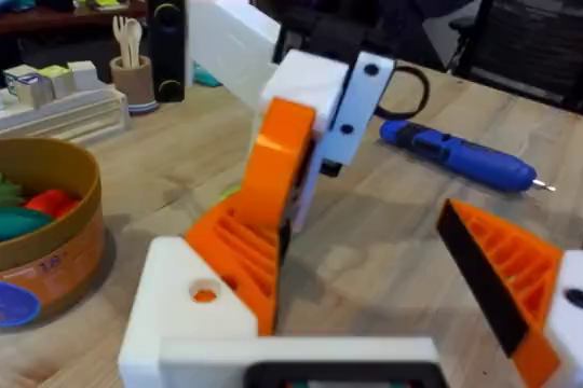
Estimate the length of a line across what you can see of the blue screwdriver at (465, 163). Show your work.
Physical size ≈ 4.2 cm
Endpoints: (462, 174), (473, 144)
Apparent size = √((473 − 462)² + (174 − 144)²) = 32 px
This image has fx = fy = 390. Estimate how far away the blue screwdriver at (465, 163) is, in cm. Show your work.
Distance = focal length × physical size ÷ apparent size = 390 × 4.2 ÷ 32 = 51.2 cm
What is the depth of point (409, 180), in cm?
52.2
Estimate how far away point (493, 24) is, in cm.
152.9
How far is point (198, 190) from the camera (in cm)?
46.4
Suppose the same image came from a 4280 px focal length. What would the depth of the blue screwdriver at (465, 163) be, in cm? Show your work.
Distance = focal length × physical size ÷ apparent size = 4280 × 4.2 ÷ 32 = 561.8 cm
